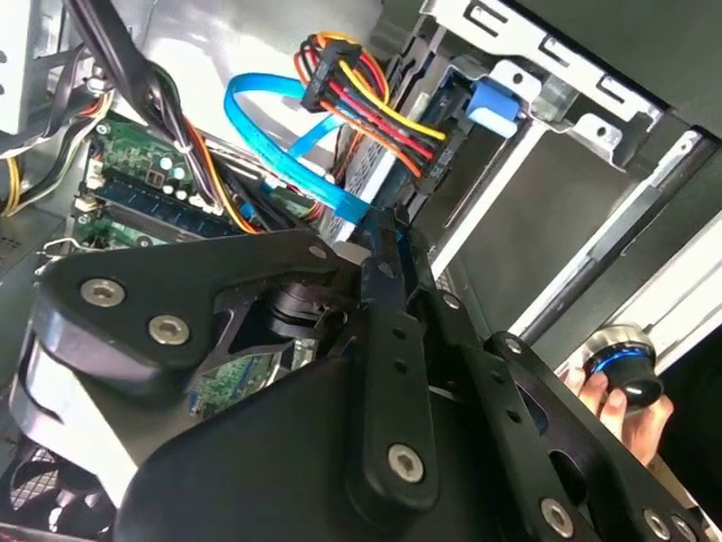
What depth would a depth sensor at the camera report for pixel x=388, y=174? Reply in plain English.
It's 7 inches away.
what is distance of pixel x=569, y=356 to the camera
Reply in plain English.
7 inches.
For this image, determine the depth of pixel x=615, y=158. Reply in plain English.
Looks like 6 inches.
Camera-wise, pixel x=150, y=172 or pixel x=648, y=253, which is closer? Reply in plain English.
Pixel x=648, y=253.
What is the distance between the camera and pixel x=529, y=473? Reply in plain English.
About 3 inches from the camera.
